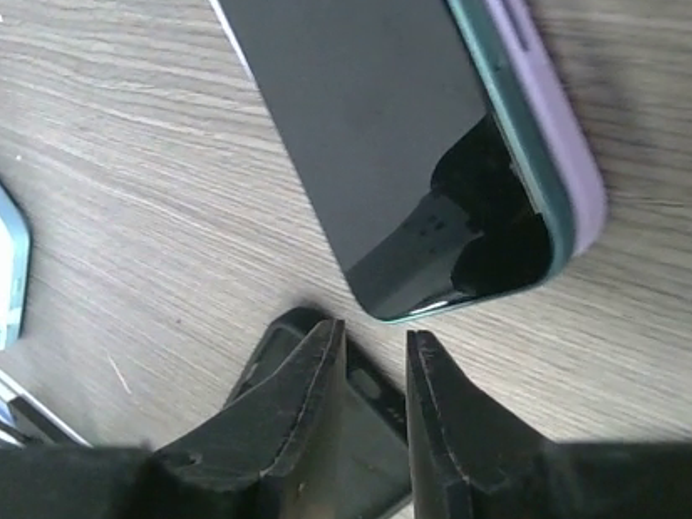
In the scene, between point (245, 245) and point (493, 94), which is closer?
point (493, 94)

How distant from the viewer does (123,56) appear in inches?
9.37

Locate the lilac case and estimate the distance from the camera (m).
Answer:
(550, 113), 0.124 m

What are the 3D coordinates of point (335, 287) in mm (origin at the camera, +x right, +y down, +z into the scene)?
(-3, 9, 211)

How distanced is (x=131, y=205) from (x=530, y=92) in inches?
7.85

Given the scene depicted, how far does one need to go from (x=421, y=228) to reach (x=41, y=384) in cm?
41.4

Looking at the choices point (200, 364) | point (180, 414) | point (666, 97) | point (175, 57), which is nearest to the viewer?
point (666, 97)

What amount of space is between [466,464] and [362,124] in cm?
10.0

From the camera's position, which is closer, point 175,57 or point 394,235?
point 394,235

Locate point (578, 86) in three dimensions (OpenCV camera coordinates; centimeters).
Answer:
(4.8, -3.6, 13.2)

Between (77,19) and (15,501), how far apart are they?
0.251m

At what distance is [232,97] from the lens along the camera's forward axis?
207 millimetres

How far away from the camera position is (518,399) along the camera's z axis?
0.178 m

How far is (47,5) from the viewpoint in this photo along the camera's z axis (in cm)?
25.8

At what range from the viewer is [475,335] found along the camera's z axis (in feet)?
0.589

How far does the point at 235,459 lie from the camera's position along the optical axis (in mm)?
73

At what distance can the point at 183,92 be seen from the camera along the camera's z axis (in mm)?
223

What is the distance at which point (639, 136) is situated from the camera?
128mm
